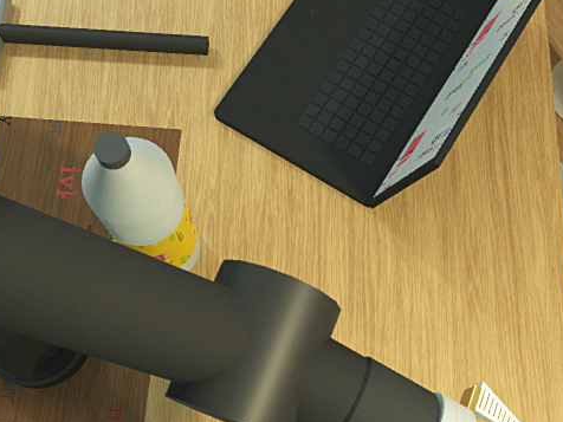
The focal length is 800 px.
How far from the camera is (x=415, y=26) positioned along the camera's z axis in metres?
1.075

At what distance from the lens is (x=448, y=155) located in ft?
3.371

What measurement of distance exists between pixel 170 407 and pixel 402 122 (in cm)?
45.9

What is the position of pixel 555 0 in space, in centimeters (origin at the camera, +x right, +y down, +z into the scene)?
(55.6, -42.7, 160.5)

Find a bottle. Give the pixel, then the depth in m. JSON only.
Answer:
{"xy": [140, 199], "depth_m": 0.742}

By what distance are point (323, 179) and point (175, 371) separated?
545 millimetres

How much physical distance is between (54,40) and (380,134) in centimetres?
44.3

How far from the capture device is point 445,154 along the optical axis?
789 mm

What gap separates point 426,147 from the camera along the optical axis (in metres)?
0.871

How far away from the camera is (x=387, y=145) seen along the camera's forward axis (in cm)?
102.0

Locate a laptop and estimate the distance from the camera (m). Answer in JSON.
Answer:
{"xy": [379, 69], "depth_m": 1.054}

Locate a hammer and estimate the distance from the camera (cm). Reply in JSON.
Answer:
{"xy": [71, 37], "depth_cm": 106.0}

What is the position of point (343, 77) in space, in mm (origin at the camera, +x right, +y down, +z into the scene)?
(82, -176, 1051)

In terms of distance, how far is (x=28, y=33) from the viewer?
3.484 ft

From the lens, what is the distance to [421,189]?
1.013 m

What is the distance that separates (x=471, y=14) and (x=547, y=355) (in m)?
0.466

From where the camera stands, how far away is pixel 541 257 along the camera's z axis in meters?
0.982
